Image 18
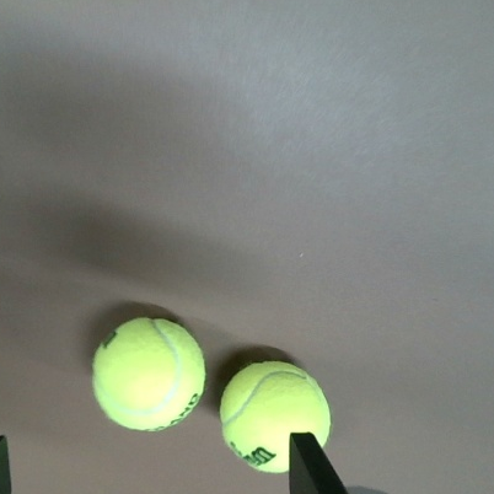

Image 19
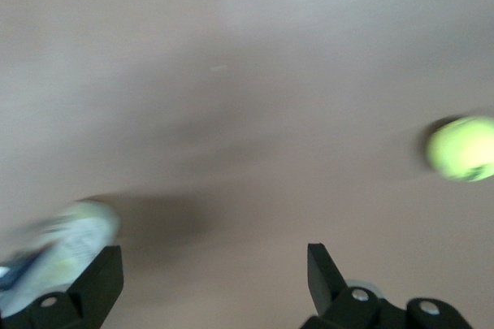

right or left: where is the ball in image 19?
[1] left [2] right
2
